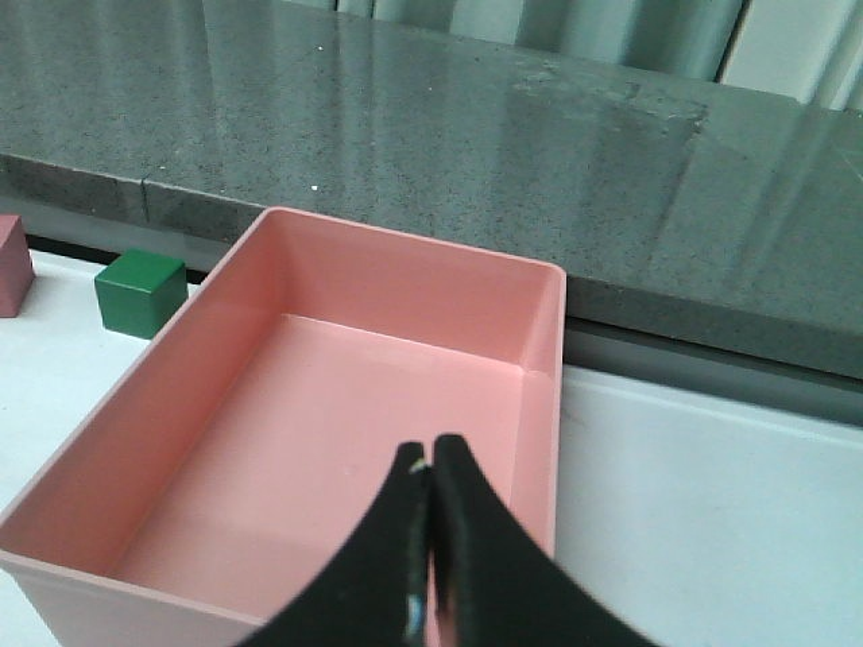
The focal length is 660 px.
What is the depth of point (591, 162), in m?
0.68
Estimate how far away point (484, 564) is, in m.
0.07
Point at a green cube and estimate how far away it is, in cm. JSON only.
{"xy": [142, 289], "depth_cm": 49.7}
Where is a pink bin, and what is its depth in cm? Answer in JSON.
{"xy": [337, 340], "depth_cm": 54.3}
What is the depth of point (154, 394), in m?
0.38
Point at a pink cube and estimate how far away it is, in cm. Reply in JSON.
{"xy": [16, 266], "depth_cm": 52.7}
